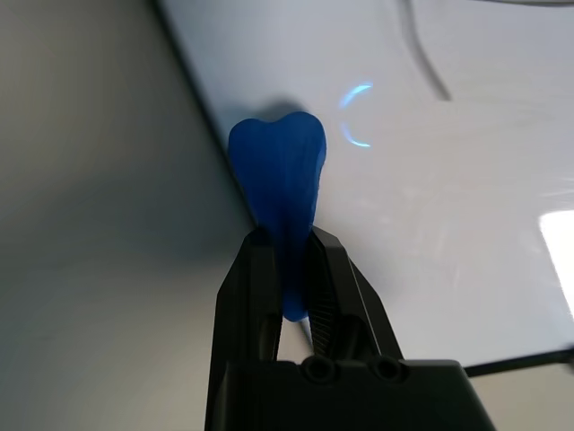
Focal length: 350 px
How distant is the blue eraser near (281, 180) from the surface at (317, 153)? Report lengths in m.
0.016 meters
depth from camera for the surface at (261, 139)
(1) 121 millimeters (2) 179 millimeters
1
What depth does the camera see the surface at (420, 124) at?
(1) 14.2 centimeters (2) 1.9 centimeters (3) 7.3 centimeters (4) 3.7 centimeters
1
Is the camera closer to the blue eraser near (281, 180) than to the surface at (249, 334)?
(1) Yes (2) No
2
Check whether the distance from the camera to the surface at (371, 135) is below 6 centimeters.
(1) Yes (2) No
2
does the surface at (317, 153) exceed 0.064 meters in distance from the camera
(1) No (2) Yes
2
